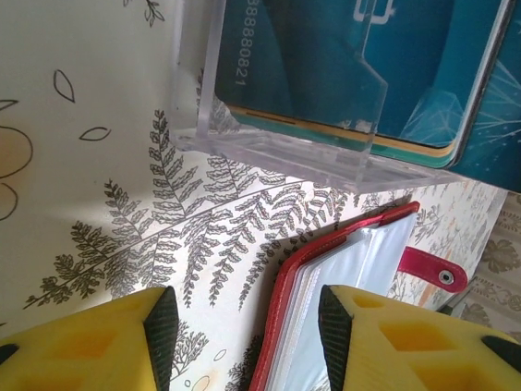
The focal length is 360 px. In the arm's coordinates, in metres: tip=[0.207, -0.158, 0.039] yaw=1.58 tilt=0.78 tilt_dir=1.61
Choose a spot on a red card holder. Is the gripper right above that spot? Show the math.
Red card holder: at (419, 263)
Where the gripper would land: (183, 253)
Gap right in the picture ≈ 0.188 m
Gap up in the picture ≈ -0.105 m
Picture right, in the arm's axes = (cos(yaw), sin(yaw)) = (cos(1.58), sin(1.58)) = (-0.009, 1.000)
Picture up, in the arm's axes = (-sin(yaw), cos(yaw)) = (-1.000, -0.009)
Move = gap right × picture right + gap up × picture up = 0.188 × (-0.009, 1.000) + (-0.105) × (-1.000, -0.009) = (0.103, 0.189) m
Goal = tip + move = (0.207, -0.158) + (0.103, 0.189) = (0.310, 0.031) m
Distance to move = √(0.103² + 0.189²) = 0.215 m
Lined up (within 0.02 m)? 0.215 ≥ 0.02, so no
